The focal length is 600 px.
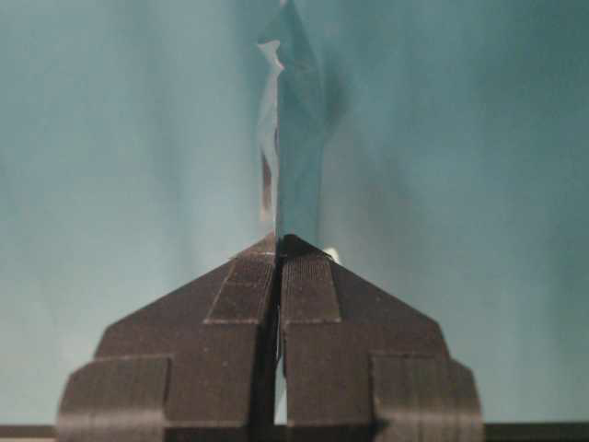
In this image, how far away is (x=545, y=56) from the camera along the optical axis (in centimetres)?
28.5

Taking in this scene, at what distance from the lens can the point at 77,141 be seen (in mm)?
333

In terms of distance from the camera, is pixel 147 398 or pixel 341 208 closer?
pixel 147 398

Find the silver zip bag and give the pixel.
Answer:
[294,137]

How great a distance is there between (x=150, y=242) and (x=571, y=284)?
237 mm

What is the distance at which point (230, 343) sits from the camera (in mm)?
89

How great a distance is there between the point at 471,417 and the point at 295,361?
0.081ft

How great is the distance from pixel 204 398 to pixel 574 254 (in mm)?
289

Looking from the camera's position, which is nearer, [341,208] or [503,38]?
[503,38]

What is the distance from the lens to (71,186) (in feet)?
1.128

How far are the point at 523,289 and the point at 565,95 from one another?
106mm

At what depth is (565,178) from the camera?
0.304 m

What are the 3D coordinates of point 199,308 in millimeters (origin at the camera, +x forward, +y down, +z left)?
(100, 13, 15)

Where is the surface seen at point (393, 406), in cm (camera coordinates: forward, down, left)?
(7.8, 2.3, -1.3)

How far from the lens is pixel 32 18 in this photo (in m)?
0.311

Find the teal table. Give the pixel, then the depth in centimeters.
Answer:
(120, 166), 33.5 centimeters

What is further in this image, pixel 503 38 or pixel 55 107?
pixel 55 107

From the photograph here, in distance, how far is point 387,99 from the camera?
30.2 cm

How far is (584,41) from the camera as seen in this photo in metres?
0.280
